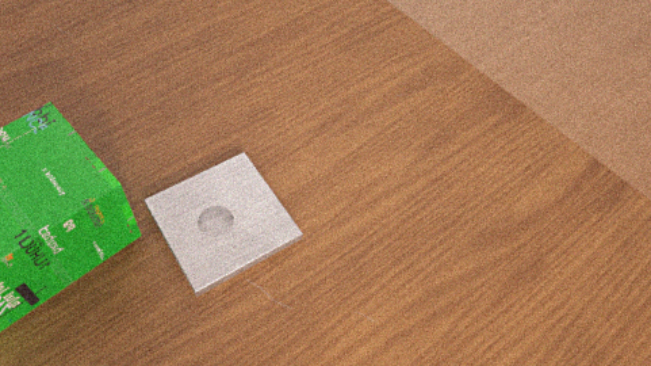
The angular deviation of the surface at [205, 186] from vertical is 90°.
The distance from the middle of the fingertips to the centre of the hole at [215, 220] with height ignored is 18.1 cm.
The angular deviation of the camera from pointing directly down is 34°.
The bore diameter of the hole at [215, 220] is 2.7 cm.
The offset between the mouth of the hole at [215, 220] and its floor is 0.7 cm.
